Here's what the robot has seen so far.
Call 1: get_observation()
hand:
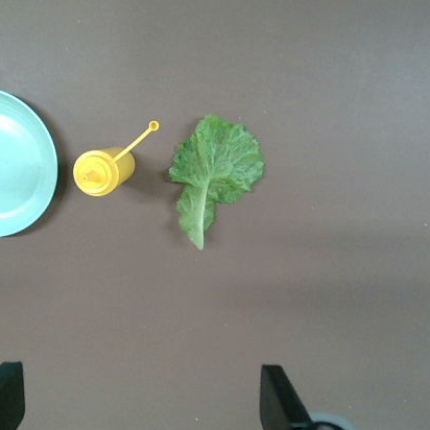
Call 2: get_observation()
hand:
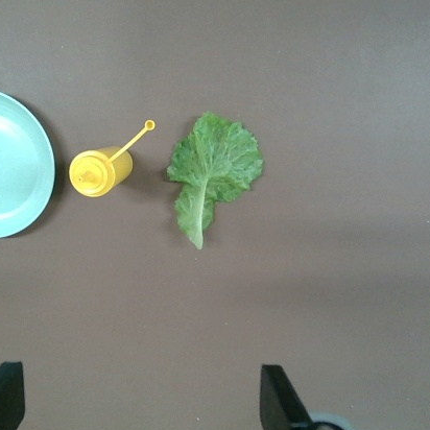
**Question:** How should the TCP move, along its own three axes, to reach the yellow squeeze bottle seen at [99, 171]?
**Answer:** left: 6 centimetres, up: 9 centimetres, forward: 25 centimetres

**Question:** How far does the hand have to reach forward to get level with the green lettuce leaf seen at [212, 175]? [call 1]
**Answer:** 38 centimetres

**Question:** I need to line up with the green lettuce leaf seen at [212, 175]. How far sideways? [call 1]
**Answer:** right: 7 centimetres

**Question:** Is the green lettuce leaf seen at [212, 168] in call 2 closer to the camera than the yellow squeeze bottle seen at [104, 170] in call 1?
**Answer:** no

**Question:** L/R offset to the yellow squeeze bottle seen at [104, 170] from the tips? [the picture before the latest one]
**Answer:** left: 6 centimetres

